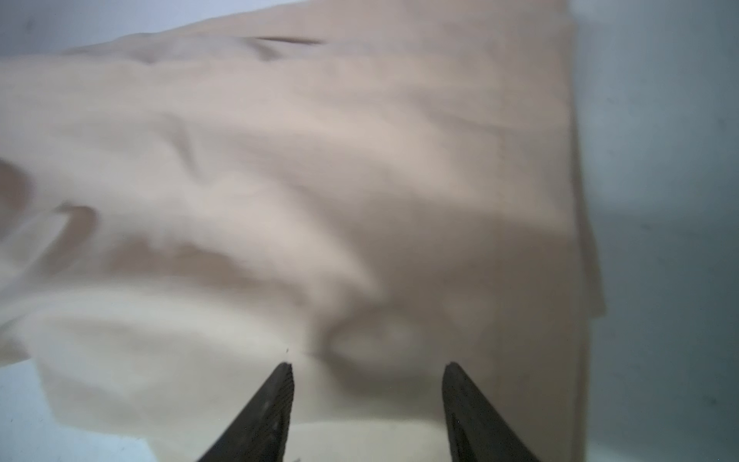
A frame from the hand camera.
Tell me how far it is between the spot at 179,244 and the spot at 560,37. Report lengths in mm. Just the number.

212

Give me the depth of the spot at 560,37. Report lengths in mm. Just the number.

126

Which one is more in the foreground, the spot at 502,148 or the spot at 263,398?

spot at 263,398

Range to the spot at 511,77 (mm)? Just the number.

125

